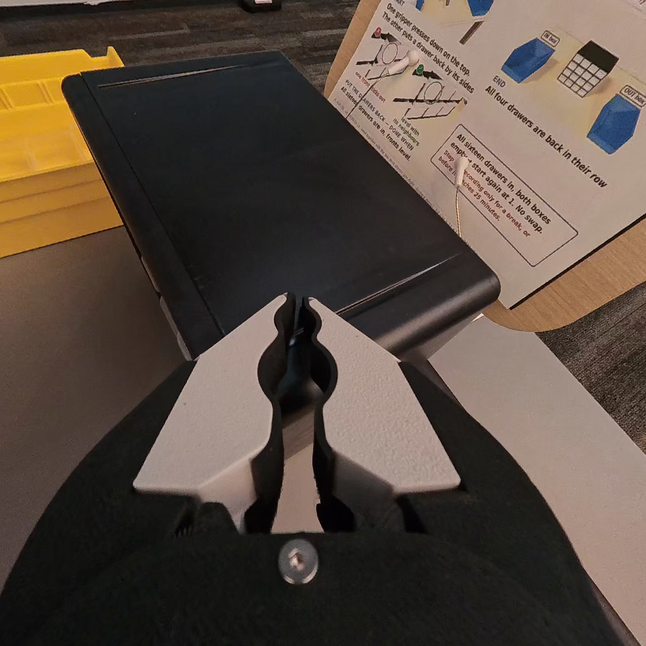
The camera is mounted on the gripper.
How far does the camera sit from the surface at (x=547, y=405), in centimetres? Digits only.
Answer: 40.6
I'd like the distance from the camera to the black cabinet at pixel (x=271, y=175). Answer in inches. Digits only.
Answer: 7.8
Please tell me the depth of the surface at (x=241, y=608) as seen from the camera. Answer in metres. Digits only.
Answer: 0.044
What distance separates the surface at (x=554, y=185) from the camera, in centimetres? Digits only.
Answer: 24.6
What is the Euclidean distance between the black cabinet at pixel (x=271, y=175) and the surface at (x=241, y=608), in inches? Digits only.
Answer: 7.8
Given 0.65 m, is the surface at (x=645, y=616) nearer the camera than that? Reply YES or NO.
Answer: YES
